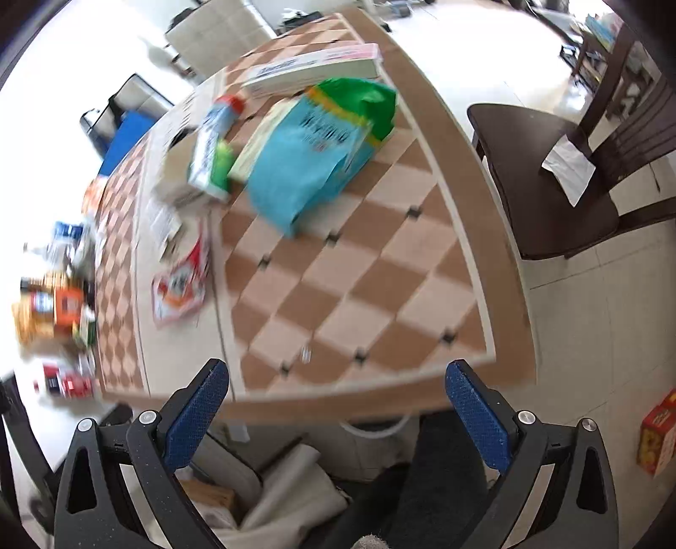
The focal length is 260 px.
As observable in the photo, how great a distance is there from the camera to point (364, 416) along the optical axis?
0.758 ft

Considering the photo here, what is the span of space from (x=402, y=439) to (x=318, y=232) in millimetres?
985

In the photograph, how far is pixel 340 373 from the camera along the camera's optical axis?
0.794 feet

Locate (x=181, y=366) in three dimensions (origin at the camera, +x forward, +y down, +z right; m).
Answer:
(0.319, 0.114, -0.224)

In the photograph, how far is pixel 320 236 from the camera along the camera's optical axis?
0.260 meters

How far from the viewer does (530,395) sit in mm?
738

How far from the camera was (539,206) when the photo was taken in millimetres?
434

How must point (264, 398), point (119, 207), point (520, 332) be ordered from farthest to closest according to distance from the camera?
1. point (119, 207)
2. point (264, 398)
3. point (520, 332)

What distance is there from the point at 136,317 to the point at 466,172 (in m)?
0.546

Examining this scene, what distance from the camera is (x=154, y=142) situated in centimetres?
42.7

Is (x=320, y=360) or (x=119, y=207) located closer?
(x=320, y=360)

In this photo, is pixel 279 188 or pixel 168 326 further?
pixel 168 326

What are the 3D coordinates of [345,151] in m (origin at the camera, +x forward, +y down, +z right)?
(0.226, -0.131, 0.009)

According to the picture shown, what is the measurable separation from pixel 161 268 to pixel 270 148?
10.47 inches

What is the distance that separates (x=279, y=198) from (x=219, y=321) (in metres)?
0.165

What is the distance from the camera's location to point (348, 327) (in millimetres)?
243

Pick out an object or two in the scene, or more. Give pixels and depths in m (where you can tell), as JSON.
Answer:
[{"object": "red wrapper", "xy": [182, 287], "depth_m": 0.315}, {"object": "dark wooden chair", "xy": [562, 186]}, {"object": "small tube", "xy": [211, 144], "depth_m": 0.287}, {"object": "long white box", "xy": [313, 70], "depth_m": 0.268}]

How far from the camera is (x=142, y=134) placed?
72.3 centimetres
